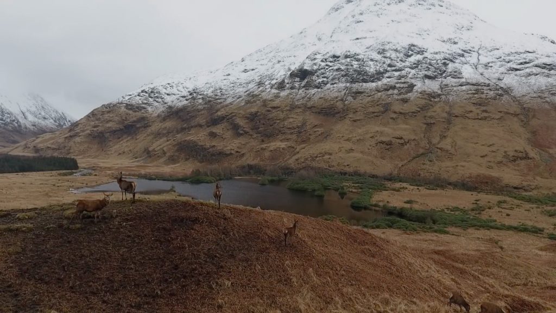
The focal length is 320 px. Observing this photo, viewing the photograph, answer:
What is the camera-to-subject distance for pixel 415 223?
153ft

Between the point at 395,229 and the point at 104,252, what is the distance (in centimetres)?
3463

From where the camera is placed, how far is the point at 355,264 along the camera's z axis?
13.9 metres

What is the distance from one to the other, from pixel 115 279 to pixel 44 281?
7.00 ft

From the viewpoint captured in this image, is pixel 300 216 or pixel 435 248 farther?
pixel 435 248

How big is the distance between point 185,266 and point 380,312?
699 cm

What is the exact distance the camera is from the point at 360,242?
16.7 meters

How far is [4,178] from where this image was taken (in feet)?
222

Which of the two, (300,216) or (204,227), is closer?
(204,227)

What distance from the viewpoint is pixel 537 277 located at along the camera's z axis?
62.6ft

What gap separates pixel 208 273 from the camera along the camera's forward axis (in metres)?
11.1

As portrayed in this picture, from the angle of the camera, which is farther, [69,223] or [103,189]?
[103,189]

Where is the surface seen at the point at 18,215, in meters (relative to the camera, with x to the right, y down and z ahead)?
(-11.56, 2.62, 14.15)

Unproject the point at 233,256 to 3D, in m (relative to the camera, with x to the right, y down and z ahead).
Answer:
(-1.71, 3.80, 12.12)

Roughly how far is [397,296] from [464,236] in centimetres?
2926

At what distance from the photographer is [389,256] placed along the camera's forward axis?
15.8 metres

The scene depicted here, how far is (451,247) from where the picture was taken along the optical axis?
26.3m

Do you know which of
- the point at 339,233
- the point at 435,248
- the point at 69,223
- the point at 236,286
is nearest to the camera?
the point at 236,286

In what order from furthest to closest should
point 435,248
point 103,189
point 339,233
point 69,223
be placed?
point 103,189 → point 435,248 → point 339,233 → point 69,223

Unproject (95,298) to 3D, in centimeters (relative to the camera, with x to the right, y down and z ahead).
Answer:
(-546, 424, 951)

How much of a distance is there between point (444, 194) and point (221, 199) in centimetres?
5106

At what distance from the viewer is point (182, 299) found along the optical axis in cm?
991

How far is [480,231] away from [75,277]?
4477cm
